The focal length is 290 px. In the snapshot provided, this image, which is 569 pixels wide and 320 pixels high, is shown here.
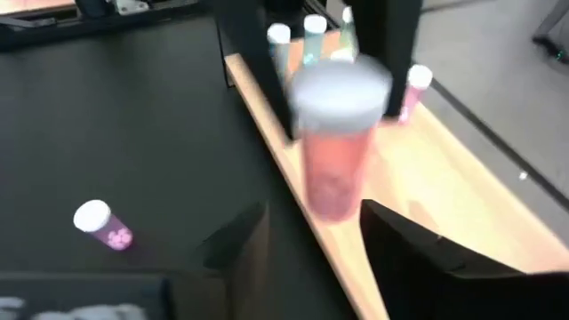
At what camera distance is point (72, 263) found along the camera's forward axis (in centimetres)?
27.3

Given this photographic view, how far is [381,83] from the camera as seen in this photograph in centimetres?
8.4

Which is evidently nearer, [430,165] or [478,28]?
[430,165]

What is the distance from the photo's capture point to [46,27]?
46.1 centimetres

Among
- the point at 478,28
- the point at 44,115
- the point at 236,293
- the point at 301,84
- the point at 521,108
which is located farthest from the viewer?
the point at 478,28

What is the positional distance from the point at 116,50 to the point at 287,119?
497mm

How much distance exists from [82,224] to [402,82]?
0.264m

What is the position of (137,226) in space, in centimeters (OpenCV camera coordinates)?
(-15.4, 6.8, 29.6)

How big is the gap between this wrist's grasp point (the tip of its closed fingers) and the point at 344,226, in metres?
0.156

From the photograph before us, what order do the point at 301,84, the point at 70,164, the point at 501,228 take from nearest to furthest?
1. the point at 301,84
2. the point at 501,228
3. the point at 70,164

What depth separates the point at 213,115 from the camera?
15.29 inches

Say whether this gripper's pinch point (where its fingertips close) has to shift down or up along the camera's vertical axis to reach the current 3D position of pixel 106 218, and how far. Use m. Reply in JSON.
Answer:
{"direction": "down", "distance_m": 0.030}

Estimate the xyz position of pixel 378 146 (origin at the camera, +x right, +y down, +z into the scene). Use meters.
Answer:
(0.100, -0.016, 0.309)

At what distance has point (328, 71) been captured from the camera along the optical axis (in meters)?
0.086

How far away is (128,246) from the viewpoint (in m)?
0.284

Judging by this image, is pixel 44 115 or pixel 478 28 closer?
pixel 44 115

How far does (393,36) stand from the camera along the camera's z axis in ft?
0.269

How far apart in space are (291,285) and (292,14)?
0.438 m

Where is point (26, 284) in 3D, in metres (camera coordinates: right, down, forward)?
(-0.031, 0.015, 0.034)

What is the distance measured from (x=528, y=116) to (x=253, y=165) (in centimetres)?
191.8

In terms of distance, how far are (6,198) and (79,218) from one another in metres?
0.149

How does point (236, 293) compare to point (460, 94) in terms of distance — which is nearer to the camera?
point (236, 293)

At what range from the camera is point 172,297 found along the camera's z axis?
0.117 ft

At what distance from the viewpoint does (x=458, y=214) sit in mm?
264

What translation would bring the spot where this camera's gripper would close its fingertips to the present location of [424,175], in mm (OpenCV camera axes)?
(129, -4, 179)

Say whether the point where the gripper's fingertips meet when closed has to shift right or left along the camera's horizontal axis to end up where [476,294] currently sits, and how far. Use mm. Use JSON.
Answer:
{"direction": "right", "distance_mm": 22}

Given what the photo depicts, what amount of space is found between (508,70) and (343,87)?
2334 mm
